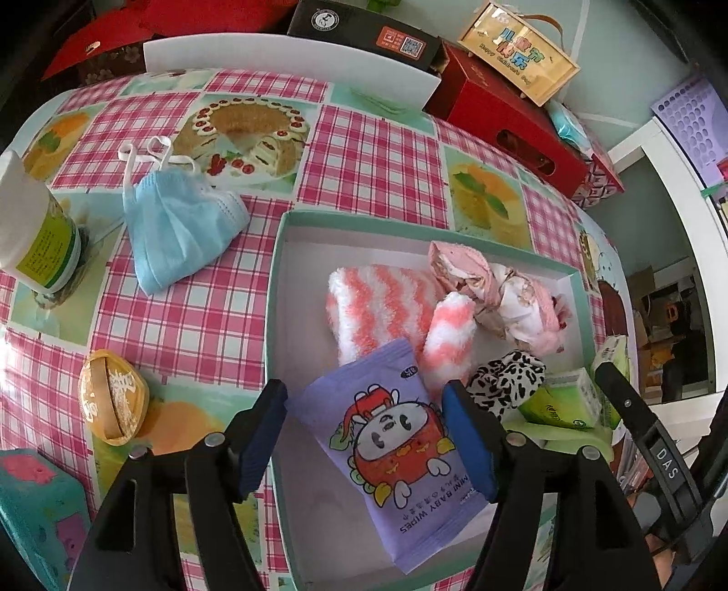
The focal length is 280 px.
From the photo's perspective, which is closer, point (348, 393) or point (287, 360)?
point (348, 393)

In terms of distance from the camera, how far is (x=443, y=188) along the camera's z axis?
8.95 inches

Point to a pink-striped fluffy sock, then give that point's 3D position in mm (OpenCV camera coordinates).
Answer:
[377,304], at (7, -4, 128)

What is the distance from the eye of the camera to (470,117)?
31.6 centimetres

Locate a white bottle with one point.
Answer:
[36,227]

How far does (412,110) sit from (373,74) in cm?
7.5

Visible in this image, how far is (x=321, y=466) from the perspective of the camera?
13.8 cm

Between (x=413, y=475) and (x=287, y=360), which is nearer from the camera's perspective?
(x=413, y=475)

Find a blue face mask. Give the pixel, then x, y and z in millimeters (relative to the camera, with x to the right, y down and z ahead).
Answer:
(178, 227), at (-106, -49, 130)

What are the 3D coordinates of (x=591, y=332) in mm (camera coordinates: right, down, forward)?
(236, 20, 217)

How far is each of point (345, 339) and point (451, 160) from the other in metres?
0.224

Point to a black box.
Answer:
(364, 27)

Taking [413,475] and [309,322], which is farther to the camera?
[309,322]

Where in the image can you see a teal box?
(36, 513)

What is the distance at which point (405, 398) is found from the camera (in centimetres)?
11.5

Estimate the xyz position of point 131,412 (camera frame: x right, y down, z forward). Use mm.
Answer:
(-119, 51, 100)

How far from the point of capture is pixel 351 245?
0.581 feet

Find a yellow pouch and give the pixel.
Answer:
[111,402]

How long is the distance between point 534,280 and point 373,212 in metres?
0.120

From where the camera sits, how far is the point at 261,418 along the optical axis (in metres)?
0.086

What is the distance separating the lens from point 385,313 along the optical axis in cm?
13.0

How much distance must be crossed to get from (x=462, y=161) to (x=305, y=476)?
0.305 m

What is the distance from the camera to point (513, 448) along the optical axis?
0.224 ft
